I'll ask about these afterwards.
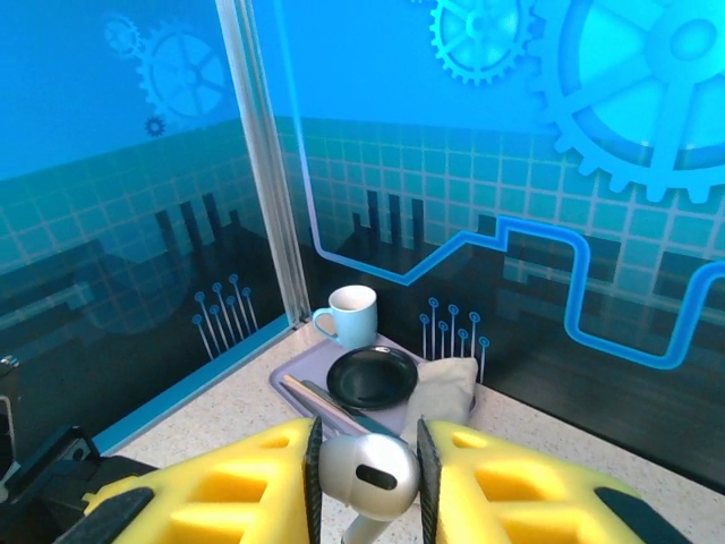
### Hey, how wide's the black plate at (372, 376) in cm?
Close to 14.8 cm.

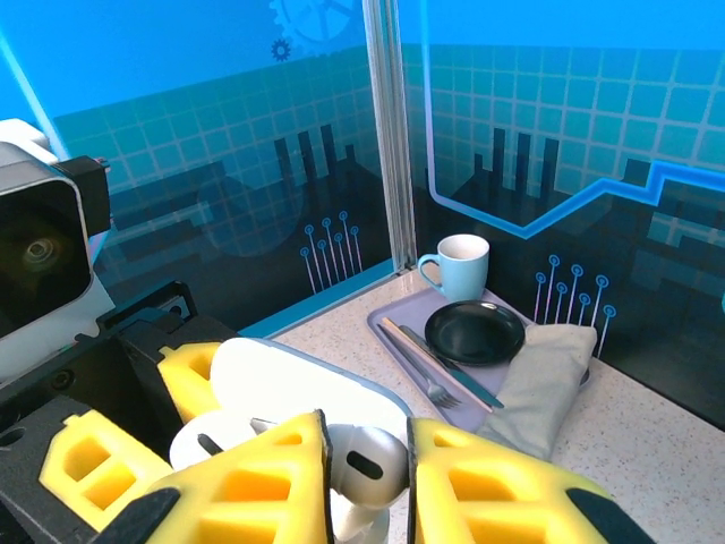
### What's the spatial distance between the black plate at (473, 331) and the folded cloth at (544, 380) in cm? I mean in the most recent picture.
About 14.5 cm.

